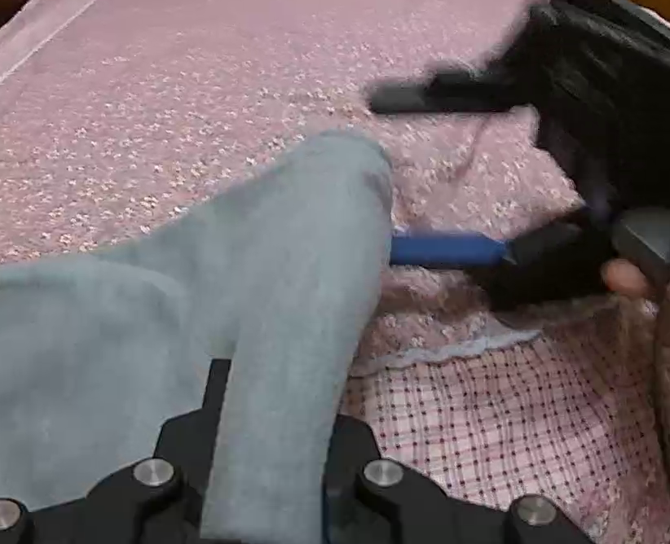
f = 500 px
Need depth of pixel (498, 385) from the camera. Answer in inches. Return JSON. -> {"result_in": 8.0}
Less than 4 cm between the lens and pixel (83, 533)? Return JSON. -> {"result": false}
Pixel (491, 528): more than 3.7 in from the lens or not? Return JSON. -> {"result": false}
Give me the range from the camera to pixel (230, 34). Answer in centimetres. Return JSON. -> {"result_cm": 61.9}
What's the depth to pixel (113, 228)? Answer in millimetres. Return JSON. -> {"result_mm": 293}
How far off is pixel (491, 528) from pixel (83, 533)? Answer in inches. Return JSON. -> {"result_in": 2.5}
